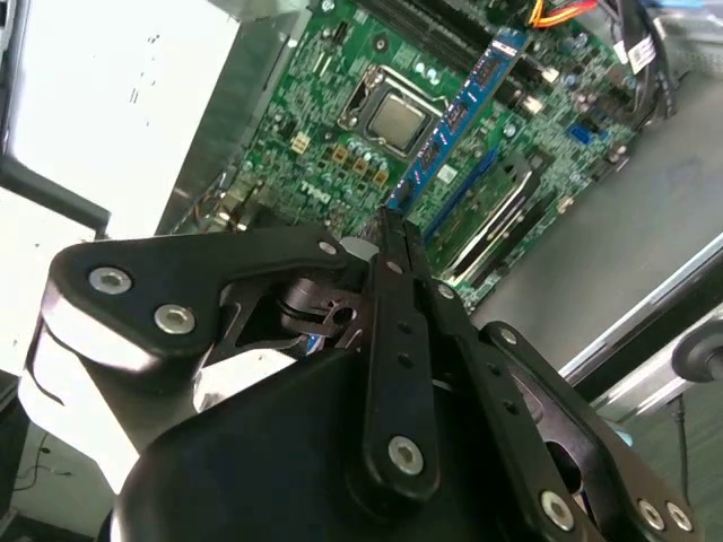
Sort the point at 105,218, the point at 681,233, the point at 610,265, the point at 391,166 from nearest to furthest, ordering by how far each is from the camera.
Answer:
1. the point at 105,218
2. the point at 681,233
3. the point at 610,265
4. the point at 391,166

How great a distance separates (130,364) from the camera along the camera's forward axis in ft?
0.226

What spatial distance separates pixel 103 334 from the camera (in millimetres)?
68

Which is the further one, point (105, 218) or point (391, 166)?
point (391, 166)

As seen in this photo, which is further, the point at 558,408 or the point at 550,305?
the point at 550,305

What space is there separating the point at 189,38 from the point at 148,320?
0.518ft

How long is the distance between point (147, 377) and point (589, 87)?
0.345 metres

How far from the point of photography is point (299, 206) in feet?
1.235

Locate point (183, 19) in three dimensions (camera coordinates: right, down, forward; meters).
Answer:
(-0.072, -0.101, 0.180)

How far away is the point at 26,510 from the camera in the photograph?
2.020 meters

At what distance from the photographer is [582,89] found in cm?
31.5

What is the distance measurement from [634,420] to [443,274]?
35.4 centimetres

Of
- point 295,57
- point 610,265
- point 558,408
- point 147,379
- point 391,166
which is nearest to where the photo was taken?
point 147,379

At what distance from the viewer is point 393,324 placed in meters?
0.096

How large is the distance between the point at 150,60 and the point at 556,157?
285 millimetres

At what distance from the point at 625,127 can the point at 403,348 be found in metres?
0.319

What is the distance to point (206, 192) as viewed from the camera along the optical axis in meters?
0.327

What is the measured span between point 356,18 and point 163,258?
0.276m

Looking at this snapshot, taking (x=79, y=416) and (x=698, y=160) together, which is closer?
(x=79, y=416)

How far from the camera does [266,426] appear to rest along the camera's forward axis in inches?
2.67

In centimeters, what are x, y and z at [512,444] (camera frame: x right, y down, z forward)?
(2.6, 3.1, 7.7)

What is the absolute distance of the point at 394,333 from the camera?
9.3 cm

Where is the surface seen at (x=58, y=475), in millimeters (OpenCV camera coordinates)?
(-1285, 889, 1883)
